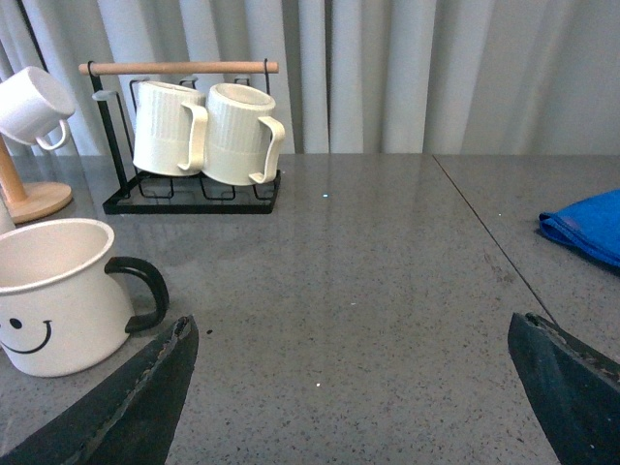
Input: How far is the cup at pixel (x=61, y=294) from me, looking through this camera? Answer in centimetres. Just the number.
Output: 24.7
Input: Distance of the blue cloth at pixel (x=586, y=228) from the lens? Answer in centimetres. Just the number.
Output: 41.2
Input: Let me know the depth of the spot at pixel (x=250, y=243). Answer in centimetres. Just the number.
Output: 44.3
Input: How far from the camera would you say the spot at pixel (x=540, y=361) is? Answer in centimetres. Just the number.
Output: 8.7
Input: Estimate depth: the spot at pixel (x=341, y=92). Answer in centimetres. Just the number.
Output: 67.6
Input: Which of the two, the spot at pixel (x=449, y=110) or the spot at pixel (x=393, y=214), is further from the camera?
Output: spot at pixel (x=449, y=110)
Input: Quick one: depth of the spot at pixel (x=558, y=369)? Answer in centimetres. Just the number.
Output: 8.2
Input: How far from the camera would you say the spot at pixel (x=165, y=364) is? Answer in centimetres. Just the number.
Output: 8.2
